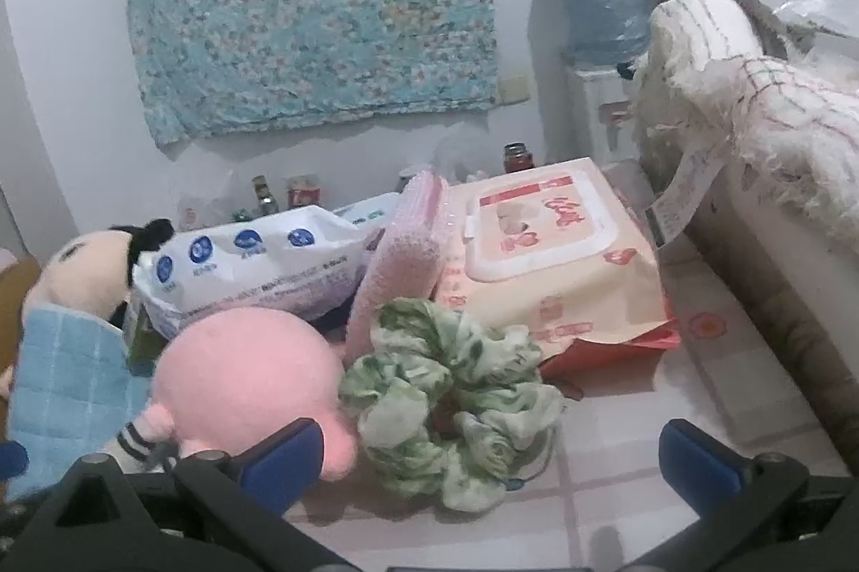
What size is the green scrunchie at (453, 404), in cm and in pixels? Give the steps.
Physical size ≈ 7.3 cm
Edge pixels: (421, 495), (473, 319)
Size in pixels = √((473 - 421)² + (495 - 319)²) = 184 px
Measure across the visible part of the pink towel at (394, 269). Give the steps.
Physical size ≈ 3.3 cm
Edge pixels: (370, 258), (434, 288)
Size in pixels = √((434 - 370)² + (288 - 258)²) = 71 px
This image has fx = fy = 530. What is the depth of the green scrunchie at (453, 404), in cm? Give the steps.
Distance = focal length × physical size / size in pixels = 530 × 7.3 / 184 = 21.0 cm
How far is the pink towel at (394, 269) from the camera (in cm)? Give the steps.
Distance = focal length × physical size / size in pixels = 530 × 3.3 / 71 = 24.6 cm
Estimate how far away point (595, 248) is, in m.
0.25
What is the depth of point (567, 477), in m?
0.20
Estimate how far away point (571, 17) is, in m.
1.38
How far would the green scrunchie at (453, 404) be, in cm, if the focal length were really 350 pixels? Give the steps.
Distance = focal length × physical size / size in pixels = 350 × 7.3 / 184 = 13.9 cm
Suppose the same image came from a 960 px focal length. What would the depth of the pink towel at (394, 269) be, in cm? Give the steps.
Distance = focal length × physical size / size in pixels = 960 × 3.3 / 71 = 44.6 cm
